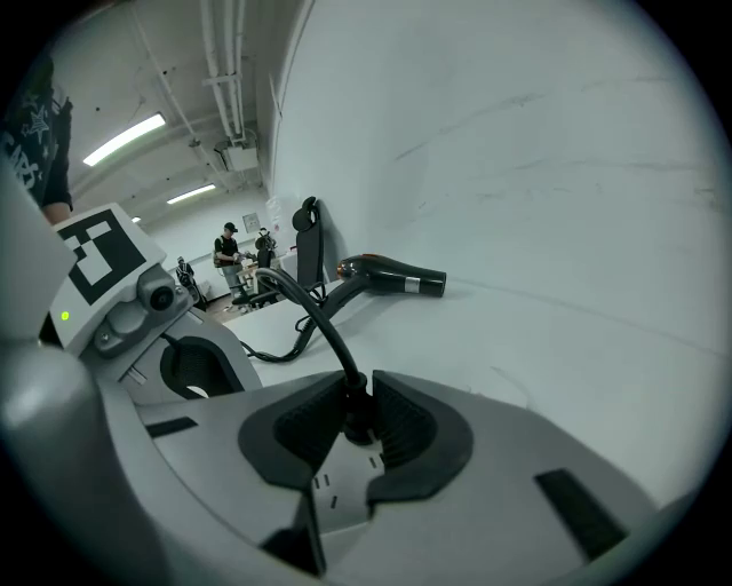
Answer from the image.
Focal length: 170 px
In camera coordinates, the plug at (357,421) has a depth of 96 millimeters.
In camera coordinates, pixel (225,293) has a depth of 4193 millimeters.
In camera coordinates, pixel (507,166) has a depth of 189 millimeters.
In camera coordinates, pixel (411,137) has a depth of 308 millimeters.
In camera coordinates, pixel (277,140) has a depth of 1422 millimeters.
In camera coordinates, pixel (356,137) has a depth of 457 millimeters.
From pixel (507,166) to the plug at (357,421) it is 369 millimeters.
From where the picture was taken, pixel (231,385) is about 99 millimeters away.
